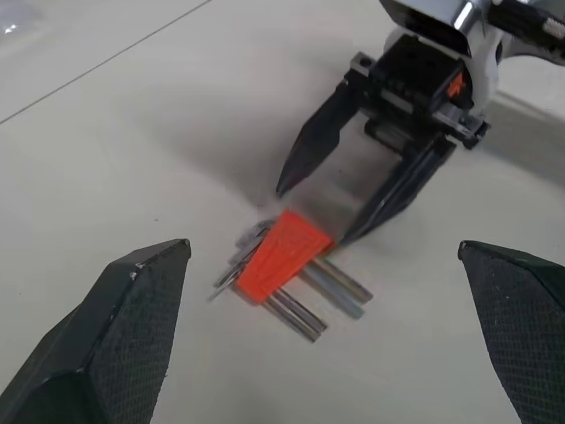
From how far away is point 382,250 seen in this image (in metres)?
0.203

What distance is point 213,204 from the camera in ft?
0.691

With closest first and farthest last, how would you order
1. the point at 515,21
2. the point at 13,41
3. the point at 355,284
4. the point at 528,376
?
1. the point at 528,376
2. the point at 515,21
3. the point at 355,284
4. the point at 13,41

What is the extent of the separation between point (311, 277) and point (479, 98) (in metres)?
0.123

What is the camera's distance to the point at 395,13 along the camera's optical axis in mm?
170

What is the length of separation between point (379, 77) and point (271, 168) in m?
0.078

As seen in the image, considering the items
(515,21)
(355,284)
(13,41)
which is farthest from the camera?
(13,41)

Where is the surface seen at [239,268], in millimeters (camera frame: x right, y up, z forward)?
(-21, -27, 190)

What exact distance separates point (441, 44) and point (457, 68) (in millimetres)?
13

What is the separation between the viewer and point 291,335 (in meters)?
0.173

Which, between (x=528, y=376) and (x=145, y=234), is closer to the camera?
(x=528, y=376)

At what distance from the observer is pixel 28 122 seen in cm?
23.6

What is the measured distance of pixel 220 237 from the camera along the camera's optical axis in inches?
7.84

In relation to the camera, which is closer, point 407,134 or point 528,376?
point 528,376

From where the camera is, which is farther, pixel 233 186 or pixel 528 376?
pixel 233 186

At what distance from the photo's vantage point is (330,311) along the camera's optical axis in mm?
181

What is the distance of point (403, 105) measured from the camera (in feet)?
0.616

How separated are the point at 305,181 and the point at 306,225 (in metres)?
0.037

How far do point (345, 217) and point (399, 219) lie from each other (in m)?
0.030

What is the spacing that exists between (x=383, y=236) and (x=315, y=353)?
0.073 metres

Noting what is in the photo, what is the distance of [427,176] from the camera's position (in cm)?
19.3

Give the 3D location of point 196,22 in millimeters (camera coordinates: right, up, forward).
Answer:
(-67, 148, 313)

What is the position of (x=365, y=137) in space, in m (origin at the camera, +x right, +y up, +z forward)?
(0.052, 0.047, 0.250)
